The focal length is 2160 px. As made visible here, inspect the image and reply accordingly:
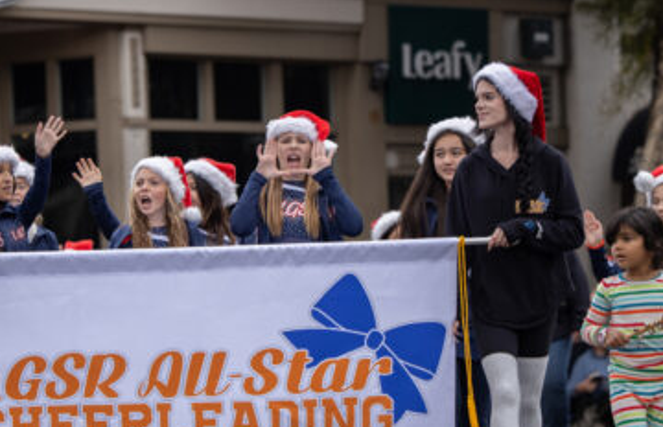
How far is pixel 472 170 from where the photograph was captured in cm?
991

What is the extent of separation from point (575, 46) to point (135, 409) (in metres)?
16.5

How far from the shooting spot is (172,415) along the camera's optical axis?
9.46m

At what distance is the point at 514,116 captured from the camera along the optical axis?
9819 millimetres

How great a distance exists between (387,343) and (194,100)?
13.0 meters

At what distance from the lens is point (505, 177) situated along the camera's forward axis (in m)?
9.80

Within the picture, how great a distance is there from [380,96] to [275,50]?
1.45 m

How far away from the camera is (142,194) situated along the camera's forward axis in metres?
11.0

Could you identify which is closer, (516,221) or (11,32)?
(516,221)

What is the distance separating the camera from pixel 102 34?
2164cm

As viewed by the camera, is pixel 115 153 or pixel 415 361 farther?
pixel 115 153

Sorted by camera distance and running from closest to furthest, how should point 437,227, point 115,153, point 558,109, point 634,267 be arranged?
1. point 634,267
2. point 437,227
3. point 115,153
4. point 558,109

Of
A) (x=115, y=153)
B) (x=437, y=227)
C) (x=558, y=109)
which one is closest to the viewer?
(x=437, y=227)

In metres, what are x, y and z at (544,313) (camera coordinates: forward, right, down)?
(9.67, 0.95, 0.45)

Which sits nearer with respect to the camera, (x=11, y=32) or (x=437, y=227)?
(x=437, y=227)

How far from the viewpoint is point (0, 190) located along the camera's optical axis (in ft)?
35.7

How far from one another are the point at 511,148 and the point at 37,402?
2.43 meters

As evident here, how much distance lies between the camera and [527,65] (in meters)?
24.8

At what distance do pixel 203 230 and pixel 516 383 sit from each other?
2850 millimetres

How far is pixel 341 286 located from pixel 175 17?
12.5 metres

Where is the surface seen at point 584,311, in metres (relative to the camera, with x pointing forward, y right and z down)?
(10.56, 1.23, 0.48)

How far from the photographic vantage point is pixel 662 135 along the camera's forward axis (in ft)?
69.6

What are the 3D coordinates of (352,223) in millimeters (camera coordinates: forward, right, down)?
(10443, 102, 49)
